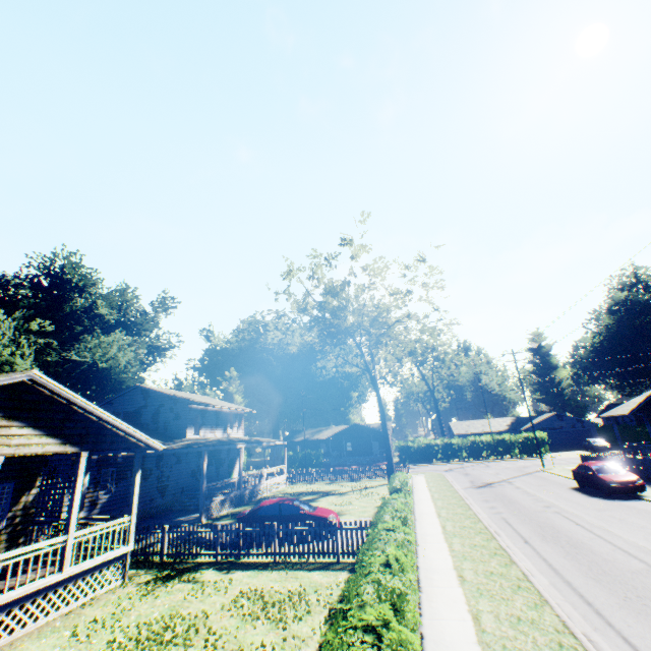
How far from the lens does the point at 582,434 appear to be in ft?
171

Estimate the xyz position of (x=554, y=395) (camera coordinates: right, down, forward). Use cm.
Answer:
(4880, 1482, 6925)

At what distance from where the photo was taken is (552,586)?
357 inches

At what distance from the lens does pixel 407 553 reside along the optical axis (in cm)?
863

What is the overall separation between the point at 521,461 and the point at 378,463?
2064 centimetres

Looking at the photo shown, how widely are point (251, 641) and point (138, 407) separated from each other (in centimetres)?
2657

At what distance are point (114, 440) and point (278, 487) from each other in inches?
962

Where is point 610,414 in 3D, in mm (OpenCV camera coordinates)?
(24927, 7776, 28438)

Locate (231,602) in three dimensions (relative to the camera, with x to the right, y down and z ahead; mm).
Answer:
(-2753, 8110, 9523)

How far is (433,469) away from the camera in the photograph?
3834 cm

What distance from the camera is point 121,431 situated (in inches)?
489

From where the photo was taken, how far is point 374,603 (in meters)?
5.28

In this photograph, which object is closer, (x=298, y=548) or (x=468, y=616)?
(x=468, y=616)

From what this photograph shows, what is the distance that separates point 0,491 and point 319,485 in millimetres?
24197

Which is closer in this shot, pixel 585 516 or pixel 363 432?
pixel 585 516

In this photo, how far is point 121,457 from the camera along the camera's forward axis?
2095 cm

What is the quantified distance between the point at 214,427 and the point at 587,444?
50.7m

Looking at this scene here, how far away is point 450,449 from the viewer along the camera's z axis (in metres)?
47.0

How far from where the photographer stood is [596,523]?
14117 millimetres

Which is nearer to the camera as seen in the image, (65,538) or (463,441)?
(65,538)

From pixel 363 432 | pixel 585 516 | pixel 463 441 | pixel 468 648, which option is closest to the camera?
pixel 468 648

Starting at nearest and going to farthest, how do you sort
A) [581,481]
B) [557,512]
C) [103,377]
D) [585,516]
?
[585,516]
[557,512]
[581,481]
[103,377]

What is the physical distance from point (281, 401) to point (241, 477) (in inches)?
2066
